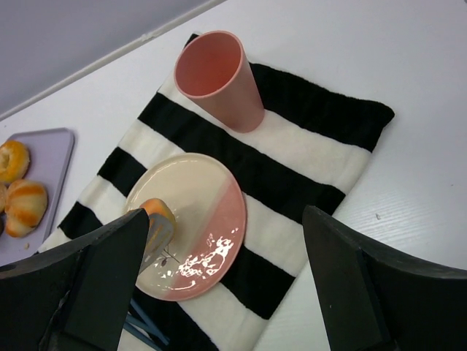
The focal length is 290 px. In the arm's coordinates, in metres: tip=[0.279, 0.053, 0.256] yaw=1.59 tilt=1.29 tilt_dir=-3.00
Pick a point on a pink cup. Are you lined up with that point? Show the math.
Pink cup: pixel (213, 74)
Going straight down, the gripper lands at: (305, 259)
Offset right in the picture: about -0.080 m
Offset up in the picture: about 0.229 m
Picture right, in the arm's axes = (cos(yaw), sin(yaw)) = (cos(1.59), sin(1.59)) = (-0.019, 1.000)
Picture up, in the arm's axes = (-sin(yaw), cos(yaw)) = (-1.000, -0.019)
Move = offset right * picture right + offset up * picture up = -0.080 * (-0.019, 1.000) + 0.229 * (-1.000, -0.019) = (-0.227, -0.084) m
New position = tip + move = (0.279, 0.053) + (-0.227, -0.084) = (0.052, -0.031) m
Length of the move = sqrt((-0.227)^2 + (-0.084)^2) = 0.242 m
Lined up (within 0.02 m)? 0.242 >= 0.02, so no
